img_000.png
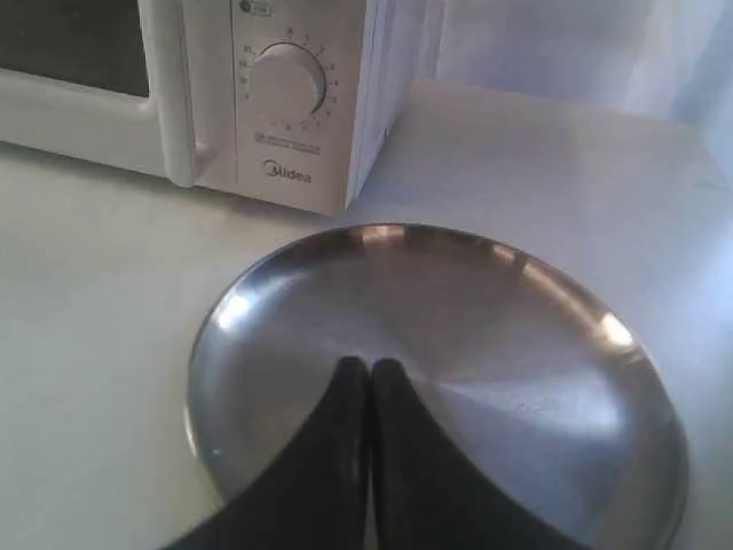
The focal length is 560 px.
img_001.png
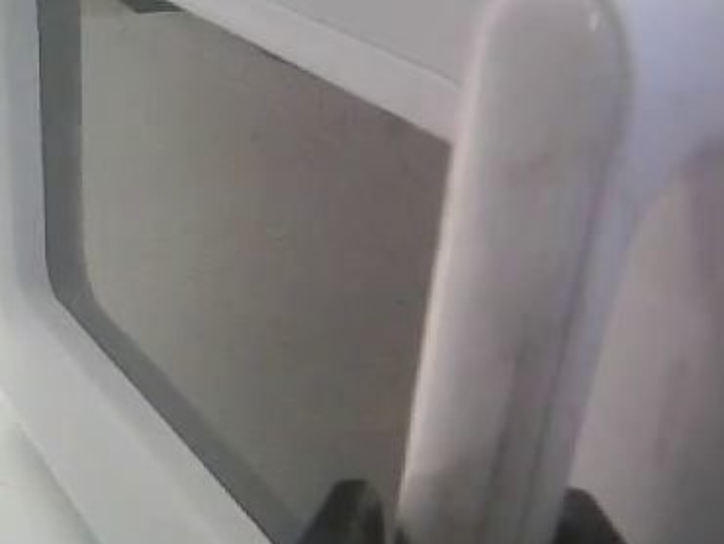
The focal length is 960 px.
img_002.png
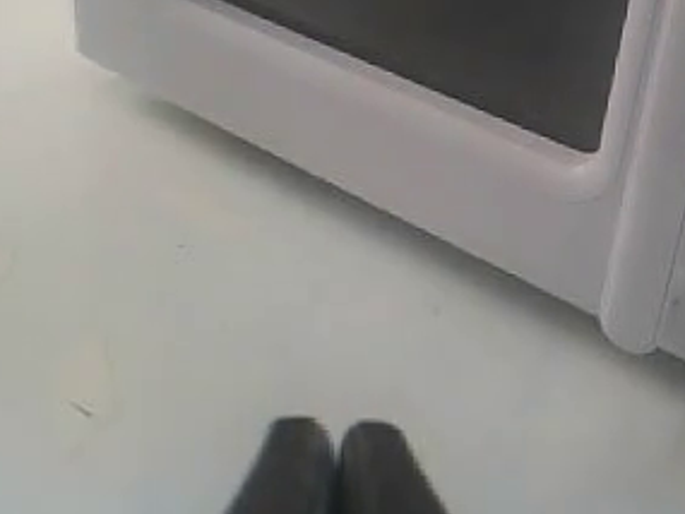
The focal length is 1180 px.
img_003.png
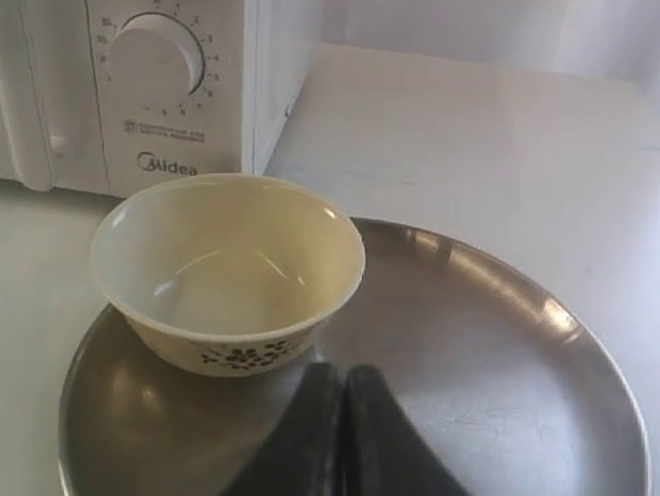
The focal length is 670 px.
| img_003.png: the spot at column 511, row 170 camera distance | 55 cm |
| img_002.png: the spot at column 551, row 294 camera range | 50 cm |
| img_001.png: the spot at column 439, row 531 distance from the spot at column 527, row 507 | 1 cm |
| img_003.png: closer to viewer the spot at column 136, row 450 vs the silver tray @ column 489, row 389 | The spot at column 136, row 450 |
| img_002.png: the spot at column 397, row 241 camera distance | 53 cm |
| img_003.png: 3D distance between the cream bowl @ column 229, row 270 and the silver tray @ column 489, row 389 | 15 cm |
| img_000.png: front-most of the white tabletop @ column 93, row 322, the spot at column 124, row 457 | The spot at column 124, row 457 |
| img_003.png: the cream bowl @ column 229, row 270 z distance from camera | 38 cm |
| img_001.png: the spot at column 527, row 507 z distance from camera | 9 cm |
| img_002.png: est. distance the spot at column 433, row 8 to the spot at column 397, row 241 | 11 cm |
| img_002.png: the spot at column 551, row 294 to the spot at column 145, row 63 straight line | 24 cm |
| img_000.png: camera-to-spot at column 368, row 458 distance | 10 cm |
